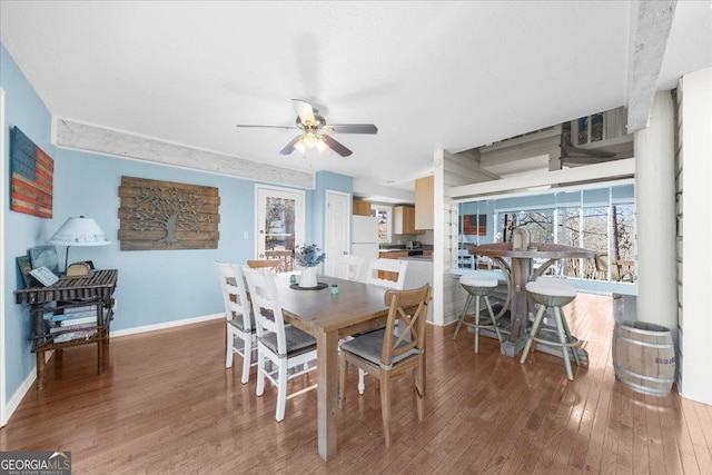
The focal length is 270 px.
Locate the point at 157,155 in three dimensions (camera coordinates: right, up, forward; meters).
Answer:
(-2.62, 1.09, 3.53)

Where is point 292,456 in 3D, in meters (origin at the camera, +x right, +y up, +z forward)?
(-0.37, -1.25, 1.53)

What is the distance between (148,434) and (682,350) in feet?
12.7

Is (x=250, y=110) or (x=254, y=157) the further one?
(x=254, y=157)

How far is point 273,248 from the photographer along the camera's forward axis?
479 centimetres

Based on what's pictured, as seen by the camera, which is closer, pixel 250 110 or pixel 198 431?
pixel 198 431

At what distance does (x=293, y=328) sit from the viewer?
2.23 meters

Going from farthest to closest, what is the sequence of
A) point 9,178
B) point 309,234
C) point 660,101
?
point 309,234 → point 660,101 → point 9,178

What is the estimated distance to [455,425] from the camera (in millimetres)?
1774

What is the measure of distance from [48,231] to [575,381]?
5.23m

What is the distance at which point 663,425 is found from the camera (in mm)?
1755

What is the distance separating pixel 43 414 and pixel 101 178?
2564 millimetres

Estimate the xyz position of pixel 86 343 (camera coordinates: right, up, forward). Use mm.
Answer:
(-2366, -927, 2346)

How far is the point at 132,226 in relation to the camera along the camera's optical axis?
3.43m

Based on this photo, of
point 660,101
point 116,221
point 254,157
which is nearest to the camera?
point 660,101

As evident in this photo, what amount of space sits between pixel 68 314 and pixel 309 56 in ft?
9.63

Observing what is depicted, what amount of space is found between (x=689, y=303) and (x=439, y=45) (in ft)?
8.77

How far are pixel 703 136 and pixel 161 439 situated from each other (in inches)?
169

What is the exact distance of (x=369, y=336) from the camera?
2020 mm

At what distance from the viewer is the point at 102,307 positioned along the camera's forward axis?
8.02ft

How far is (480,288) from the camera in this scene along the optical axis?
2986 mm

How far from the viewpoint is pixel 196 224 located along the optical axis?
3.91 metres
